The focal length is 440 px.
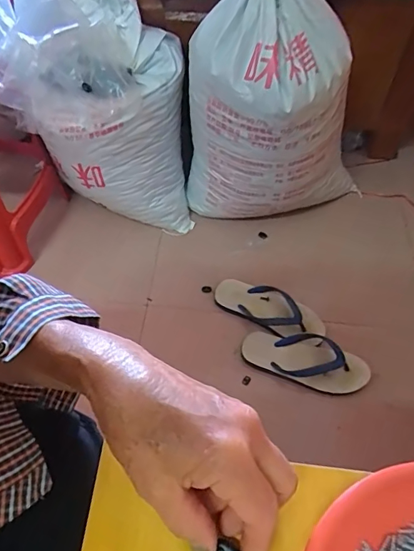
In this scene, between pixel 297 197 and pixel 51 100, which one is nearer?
pixel 51 100

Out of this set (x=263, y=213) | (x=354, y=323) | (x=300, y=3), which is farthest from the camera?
(x=263, y=213)

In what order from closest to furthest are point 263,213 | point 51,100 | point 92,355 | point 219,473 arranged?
1. point 219,473
2. point 92,355
3. point 51,100
4. point 263,213

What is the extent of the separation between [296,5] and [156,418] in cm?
76.5

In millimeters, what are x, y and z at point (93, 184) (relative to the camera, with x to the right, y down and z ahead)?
(-263, -208, 981)

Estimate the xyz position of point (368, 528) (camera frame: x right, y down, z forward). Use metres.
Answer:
(0.092, 0.148, 0.264)

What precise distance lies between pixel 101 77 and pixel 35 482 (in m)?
0.737

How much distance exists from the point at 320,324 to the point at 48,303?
0.687 metres

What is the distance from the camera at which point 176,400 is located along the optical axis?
238 mm

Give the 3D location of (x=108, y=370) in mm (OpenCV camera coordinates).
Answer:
(-57, 54, 243)

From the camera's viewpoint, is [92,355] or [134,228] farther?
[134,228]

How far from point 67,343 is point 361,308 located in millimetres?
800

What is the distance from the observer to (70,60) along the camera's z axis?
2.752ft

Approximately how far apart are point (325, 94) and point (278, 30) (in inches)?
5.27

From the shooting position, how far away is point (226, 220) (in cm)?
108.6

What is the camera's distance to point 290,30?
0.769 meters

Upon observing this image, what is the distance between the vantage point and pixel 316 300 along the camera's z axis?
97.7 centimetres

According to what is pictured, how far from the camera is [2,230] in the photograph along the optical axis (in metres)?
0.902

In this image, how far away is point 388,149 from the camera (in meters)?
1.228

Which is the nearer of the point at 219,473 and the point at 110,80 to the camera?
the point at 219,473

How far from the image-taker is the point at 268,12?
754mm

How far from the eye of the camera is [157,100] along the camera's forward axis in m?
0.901

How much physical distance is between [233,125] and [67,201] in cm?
48.4
